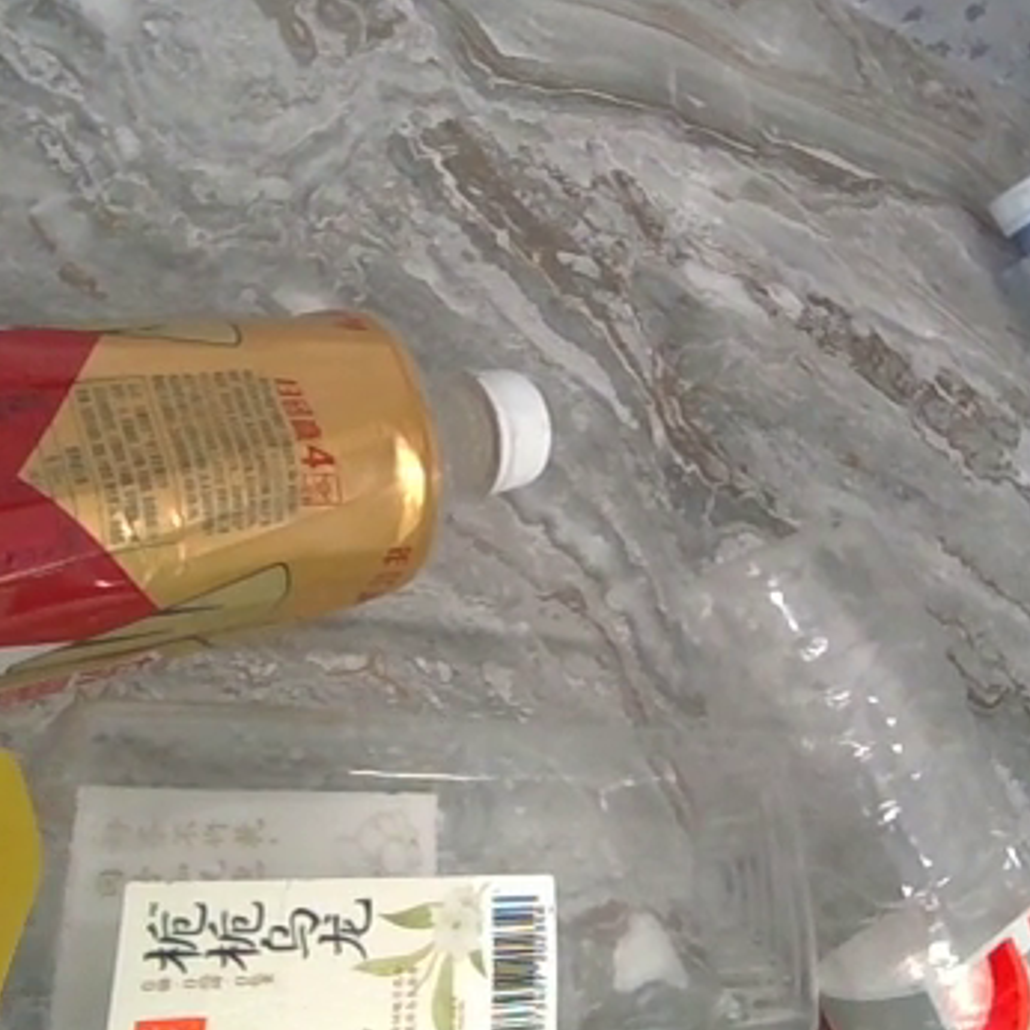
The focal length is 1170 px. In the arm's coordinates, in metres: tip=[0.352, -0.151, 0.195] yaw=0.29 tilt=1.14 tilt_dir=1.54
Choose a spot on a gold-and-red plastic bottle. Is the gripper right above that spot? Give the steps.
Gold-and-red plastic bottle: pixel (78, 498)
Where the gripper would land: (145, 984)
Error right in the picture ≈ -0.032 m
Error up in the picture ≈ 0.069 m
Picture right, in the arm's axes = (cos(yaw), sin(yaw)) = (cos(0.29), sin(0.29)) = (0.958, 0.286)
Picture up, in the arm's axes = (-sin(yaw), cos(yaw)) = (-0.286, 0.958)
Move = error right · picture right + error up · picture up = -0.032 · (0.958, 0.286) + 0.069 · (-0.286, 0.958) = (-0.050, 0.057) m
Goal = tip + move = (0.352, -0.151) + (-0.050, 0.057) = (0.302, -0.094) m
Length of the move = √((-0.050)² + 0.057²) = 0.076 m
Lined up (within 0.02 m)? 0.076 ≥ 0.02, so no
